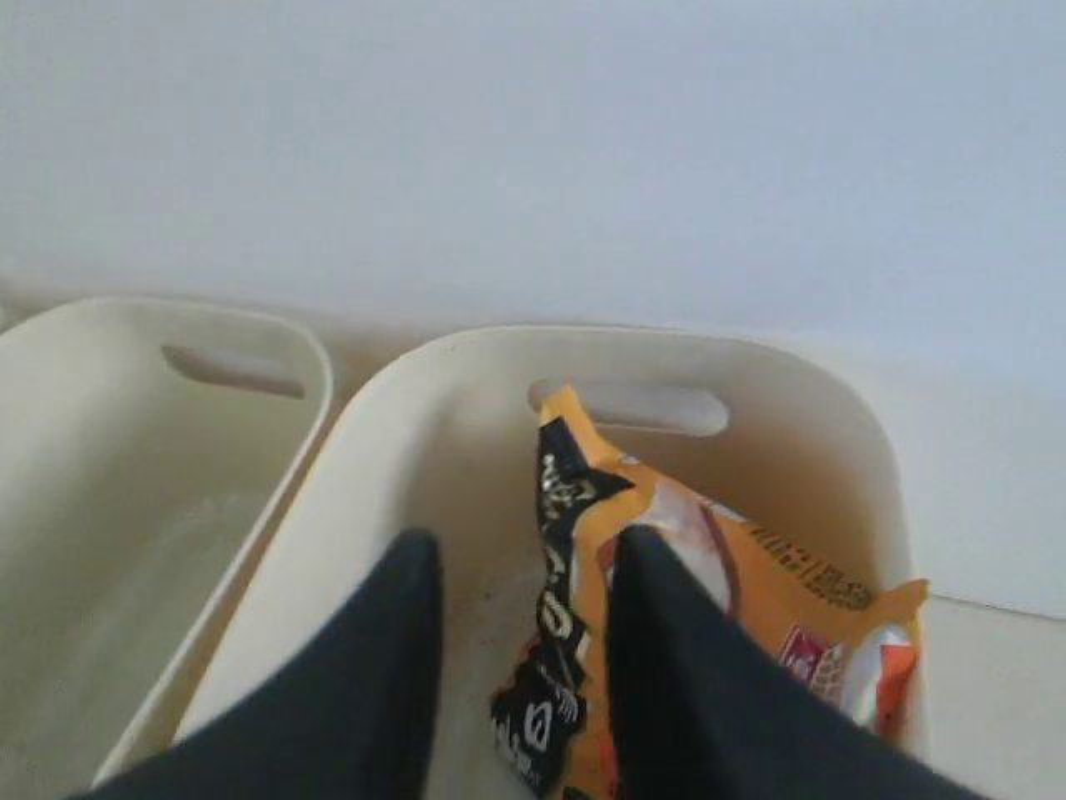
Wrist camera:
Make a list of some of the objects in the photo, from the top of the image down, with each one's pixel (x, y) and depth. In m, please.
- beige plastic bin: [443, 439], 0.330 m
- beige plastic bin: [150, 452], 0.420 m
- orange snack bag: [853, 647], 0.202 m

